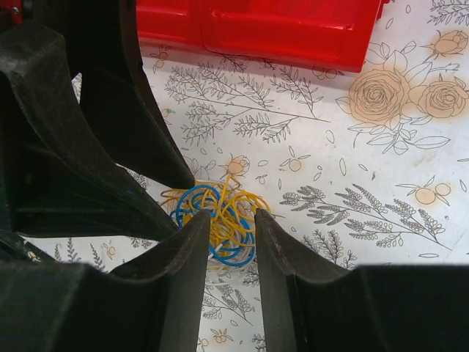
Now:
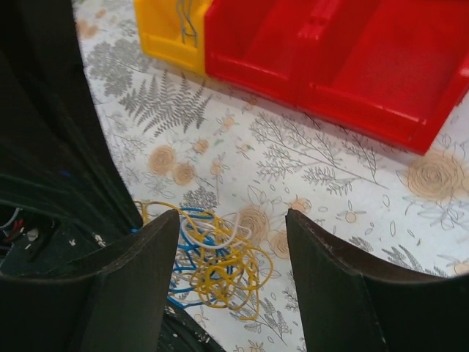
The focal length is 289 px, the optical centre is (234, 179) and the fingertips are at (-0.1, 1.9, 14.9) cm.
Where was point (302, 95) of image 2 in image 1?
[208, 31]
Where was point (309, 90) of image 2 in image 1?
[214, 22]
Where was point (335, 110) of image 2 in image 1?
[249, 40]
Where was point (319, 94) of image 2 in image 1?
[227, 24]
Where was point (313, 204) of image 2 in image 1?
[251, 159]
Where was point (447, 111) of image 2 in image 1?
[375, 8]
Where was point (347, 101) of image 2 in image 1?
[260, 25]
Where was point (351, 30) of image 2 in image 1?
out of view
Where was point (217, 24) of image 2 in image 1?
out of view
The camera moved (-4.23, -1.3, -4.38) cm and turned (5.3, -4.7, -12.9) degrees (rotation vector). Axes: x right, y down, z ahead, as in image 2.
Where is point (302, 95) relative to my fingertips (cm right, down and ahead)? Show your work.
Same point in image 1: (208, 31)
Lens distortion: small
Without the rotation = (208, 31) rotated by (-5.3, 4.7, 12.9) degrees = (262, 64)
Shift in x = 262 - 302 = -40 px
Pixels from centre = 262 - 234 = 28 px
Depth = (focal length × move right - pixels from centre × move ahead) / shift = (289 × (-4.23) - 28 × (-4.38)) / (-40) = (-1222.47 - (-122.64)) / (-40) = -1099.83 / (-40) = 27.5 cm
Right of the camera = (x - centre x) × depth / focal length = (302 - 234) × 27.5 / 289 = 6.5 cm
Down from the camera = (y - centre y) × depth / focal length = (95 - 179) × 27.5 / 289 = -8.0 cm
Offset = (right, down, depth) - fingertips = (6.5, -8.0, 27.5) - (-0.1, 1.9, 14.9) = (6.6, -9.9, 12.6) cm
If I closed now, would that point be between the fingertips? no
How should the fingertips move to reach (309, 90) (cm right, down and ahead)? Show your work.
Same point in image 1: (214, 22)
Lens distortion: small
Without the rotation = (214, 22) rotated by (-5.3, 4.7, 12.9) degrees = (269, 57)
Shift in x = 269 - 309 = -40 px
Pixels from centre = 269 - 234 = 35 px
Depth = (focal length × move right - pixels from centre × move ahead) / shift = (289 × (-4.23) - 35 × (-4.38)) / (-40) = (-1222.47 - (-153.3)) / (-40) = -1069.17 / (-40) = 26.7 cm
Right of the camera = (x - centre x) × depth / focal length = (309 - 234) × 26.7 / 289 = 6.9 cm
Down from the camera = (y - centre y) × depth / focal length = (90 - 179) × 26.7 / 289 = -8.2 cm
Offset = (right, down, depth) - fingertips = (6.9, -8.2, 26.7) - (-0.1, 1.9, 14.9) = (7.0, -10.1, 11.8) cm
If I closed now, would that point be between the fingertips? no
